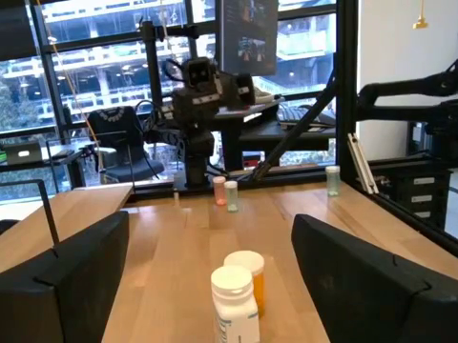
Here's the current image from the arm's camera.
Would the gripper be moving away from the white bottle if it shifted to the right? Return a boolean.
False
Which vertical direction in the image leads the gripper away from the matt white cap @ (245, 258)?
Up
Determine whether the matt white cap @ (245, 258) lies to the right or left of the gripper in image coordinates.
Right
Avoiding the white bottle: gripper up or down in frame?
Up
